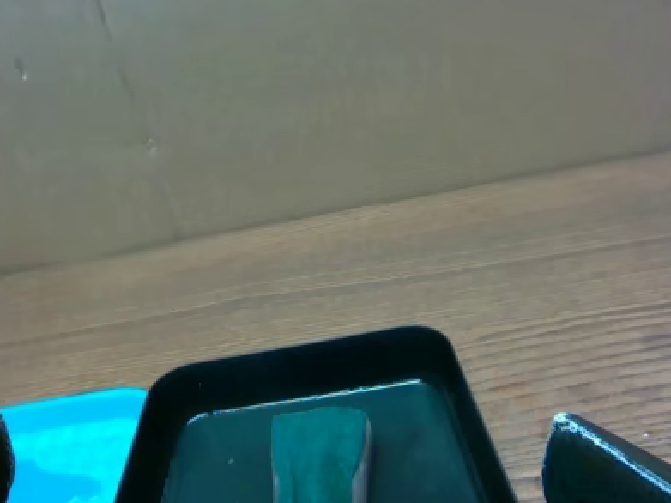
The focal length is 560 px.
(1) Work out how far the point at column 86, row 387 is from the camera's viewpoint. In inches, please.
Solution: Roughly 16.8 in.
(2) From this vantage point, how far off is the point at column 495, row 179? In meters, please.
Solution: 0.642 m.
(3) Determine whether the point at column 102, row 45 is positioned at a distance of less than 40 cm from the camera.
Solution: No.
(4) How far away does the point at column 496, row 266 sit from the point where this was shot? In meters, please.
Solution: I'd say 0.482 m.
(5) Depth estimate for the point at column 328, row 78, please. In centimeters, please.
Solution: 56.8 cm or so.
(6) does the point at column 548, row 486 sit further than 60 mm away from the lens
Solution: Yes.
